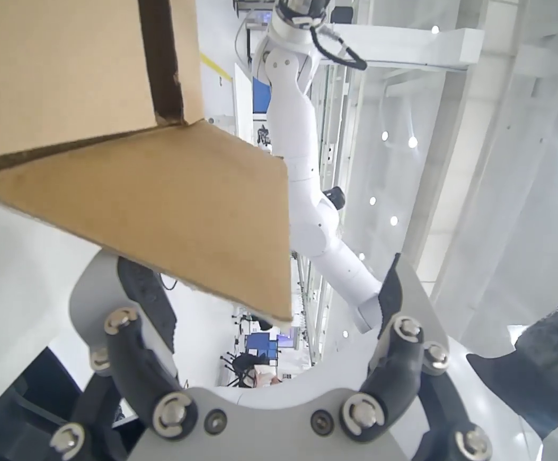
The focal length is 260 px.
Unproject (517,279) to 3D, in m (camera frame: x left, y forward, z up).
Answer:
(-3.919, 4.024, -0.805)

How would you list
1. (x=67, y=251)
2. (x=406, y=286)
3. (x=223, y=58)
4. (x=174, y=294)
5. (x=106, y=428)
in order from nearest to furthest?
(x=106, y=428) < (x=406, y=286) < (x=67, y=251) < (x=174, y=294) < (x=223, y=58)

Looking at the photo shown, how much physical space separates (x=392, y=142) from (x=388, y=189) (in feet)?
3.91

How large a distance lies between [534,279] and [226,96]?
18.170ft

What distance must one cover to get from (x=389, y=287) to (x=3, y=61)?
6.41 inches

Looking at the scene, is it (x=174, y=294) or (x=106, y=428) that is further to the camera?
(x=174, y=294)

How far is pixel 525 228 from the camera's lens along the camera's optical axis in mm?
3951

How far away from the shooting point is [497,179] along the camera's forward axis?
460.3 cm

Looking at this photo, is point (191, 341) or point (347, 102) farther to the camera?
point (347, 102)

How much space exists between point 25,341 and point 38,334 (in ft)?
0.06

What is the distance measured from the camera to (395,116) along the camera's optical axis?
6.22m

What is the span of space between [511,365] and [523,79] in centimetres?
585.4

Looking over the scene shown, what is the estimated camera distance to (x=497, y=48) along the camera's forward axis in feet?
13.94

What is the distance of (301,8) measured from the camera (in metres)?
0.33

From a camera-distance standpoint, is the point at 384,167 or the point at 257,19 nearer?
the point at 257,19

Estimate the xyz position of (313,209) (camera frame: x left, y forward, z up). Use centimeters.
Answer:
(-6.7, 49.8, 4.0)

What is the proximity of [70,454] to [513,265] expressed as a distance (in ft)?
18.73

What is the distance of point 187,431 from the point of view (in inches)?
2.16

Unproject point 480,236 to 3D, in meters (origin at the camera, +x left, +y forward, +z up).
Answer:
(-3.916, 4.922, -0.115)

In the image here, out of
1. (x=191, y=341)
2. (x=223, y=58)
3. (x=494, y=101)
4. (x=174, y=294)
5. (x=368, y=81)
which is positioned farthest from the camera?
(x=368, y=81)

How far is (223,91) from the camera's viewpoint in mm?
3876

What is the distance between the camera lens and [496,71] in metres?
4.42

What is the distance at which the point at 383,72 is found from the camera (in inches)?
237.91
